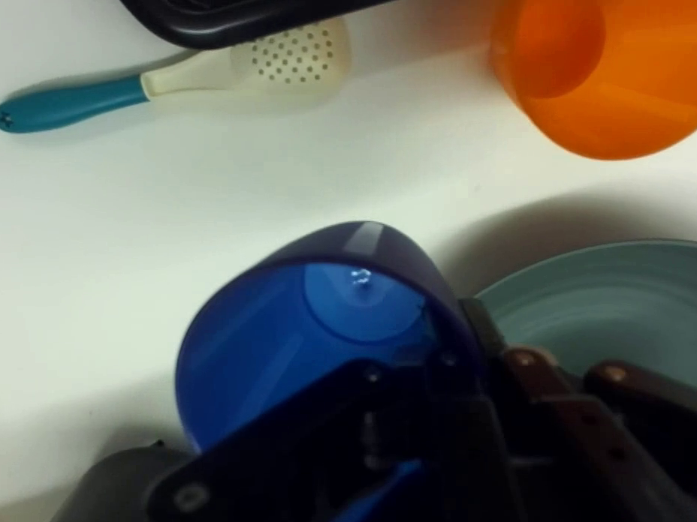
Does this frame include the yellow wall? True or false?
false
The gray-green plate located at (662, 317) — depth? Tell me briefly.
29.1 cm.
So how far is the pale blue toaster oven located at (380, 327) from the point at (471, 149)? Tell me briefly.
I can't answer that: there isn't a pale blue toaster oven in the photo.
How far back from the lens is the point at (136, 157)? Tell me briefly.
The depth is 26.4 cm.
